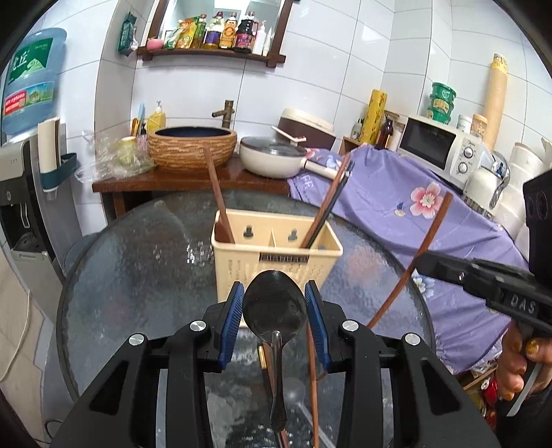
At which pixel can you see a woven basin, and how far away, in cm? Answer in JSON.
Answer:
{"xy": [193, 146], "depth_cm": 65.6}

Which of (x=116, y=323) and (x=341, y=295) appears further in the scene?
(x=341, y=295)

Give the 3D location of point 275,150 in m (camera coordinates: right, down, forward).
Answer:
(0.000, -0.302, 0.748)

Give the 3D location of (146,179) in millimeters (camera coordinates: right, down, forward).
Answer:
(-467, -189, 646)

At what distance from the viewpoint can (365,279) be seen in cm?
43.4

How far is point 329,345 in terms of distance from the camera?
0.230 feet

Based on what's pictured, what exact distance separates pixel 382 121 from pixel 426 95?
34.5 cm

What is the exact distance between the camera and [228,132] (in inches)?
34.43

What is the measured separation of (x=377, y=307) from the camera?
0.368 metres

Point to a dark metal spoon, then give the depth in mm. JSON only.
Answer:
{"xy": [275, 310], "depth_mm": 107}

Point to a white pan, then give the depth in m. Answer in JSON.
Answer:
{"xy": [273, 155], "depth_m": 0.742}

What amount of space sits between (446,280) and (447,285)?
642 mm

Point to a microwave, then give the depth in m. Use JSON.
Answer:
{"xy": [438, 148], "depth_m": 0.697}

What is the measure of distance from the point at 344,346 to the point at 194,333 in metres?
0.058

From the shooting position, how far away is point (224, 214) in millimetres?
251

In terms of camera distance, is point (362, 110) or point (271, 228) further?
point (362, 110)

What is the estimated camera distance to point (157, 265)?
1.166 feet

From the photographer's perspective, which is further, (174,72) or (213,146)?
(174,72)

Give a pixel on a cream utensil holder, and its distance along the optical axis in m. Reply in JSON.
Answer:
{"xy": [276, 257], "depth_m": 0.218}

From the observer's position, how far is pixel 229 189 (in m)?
0.691

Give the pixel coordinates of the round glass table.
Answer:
[138,258]

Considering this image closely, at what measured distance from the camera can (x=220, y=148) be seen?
2.387 feet

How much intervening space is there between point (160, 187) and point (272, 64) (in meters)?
0.833
